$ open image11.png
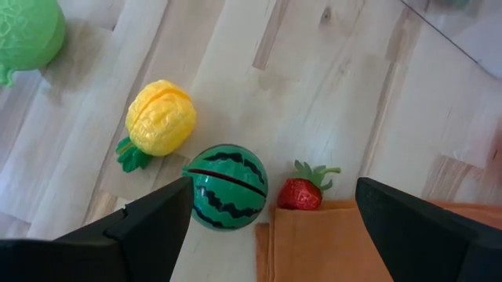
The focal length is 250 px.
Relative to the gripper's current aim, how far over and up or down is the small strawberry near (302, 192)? 2.6 cm right, 4.4 cm down.
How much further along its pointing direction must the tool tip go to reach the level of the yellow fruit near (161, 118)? 8.0 cm.
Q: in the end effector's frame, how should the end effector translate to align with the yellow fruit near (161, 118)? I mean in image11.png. 7.6 cm left, 1.0 cm up.
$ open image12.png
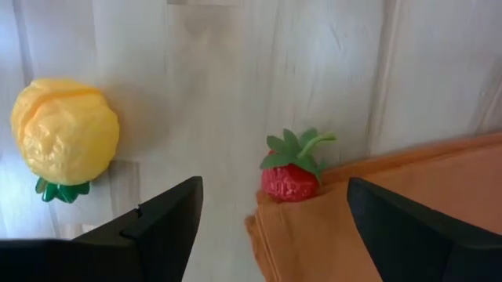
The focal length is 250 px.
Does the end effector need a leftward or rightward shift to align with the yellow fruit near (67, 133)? Left.
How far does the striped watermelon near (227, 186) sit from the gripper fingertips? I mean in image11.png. 6.2 cm.
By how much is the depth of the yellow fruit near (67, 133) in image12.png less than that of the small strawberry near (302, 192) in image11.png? 6.8 cm.
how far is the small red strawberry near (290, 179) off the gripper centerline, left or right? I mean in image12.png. 0.9 cm right.
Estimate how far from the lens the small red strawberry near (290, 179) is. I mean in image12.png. 13.1 cm.
